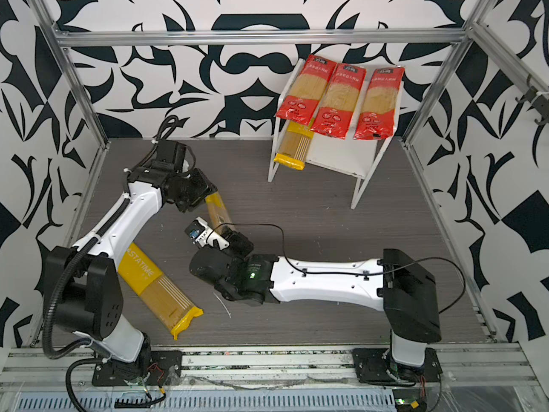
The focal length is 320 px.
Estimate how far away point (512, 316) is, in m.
0.808
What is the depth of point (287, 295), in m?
0.540
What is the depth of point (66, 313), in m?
0.450
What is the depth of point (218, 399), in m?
0.719
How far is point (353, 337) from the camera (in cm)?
80.2
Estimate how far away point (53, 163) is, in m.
0.962
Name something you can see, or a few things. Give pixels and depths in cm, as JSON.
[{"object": "white cable duct", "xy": [364, 399], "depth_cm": 72.0}, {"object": "white two-tier shelf", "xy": [296, 145], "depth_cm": 97.1}]
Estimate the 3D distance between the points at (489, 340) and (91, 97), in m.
1.386
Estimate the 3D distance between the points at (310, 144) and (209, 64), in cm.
41.9
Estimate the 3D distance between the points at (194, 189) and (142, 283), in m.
0.316
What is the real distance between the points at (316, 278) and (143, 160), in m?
0.422
